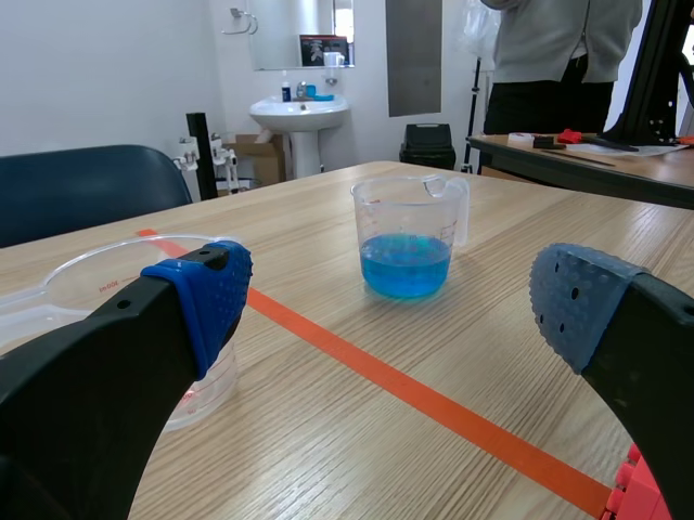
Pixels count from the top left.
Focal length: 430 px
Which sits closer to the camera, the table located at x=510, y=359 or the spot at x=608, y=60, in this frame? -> The table located at x=510, y=359.
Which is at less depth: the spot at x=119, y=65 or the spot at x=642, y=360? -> The spot at x=642, y=360.
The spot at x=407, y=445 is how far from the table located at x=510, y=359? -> Approximately 105 millimetres.
